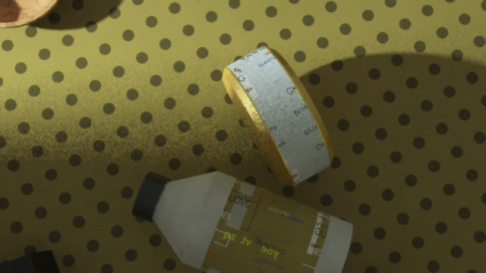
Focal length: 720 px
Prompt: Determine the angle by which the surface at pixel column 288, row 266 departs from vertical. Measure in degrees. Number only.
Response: 76

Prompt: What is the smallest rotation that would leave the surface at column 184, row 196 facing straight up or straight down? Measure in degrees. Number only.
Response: 39

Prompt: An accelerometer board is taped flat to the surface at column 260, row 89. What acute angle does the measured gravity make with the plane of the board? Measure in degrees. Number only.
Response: 69

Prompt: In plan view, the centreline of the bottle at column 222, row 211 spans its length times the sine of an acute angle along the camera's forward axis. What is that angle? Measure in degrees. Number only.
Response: 21

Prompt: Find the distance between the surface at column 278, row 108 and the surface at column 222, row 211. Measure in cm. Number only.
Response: 7.0

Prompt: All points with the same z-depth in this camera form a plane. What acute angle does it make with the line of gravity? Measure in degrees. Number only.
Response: 83

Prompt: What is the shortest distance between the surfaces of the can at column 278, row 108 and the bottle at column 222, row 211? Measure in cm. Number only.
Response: 0.7

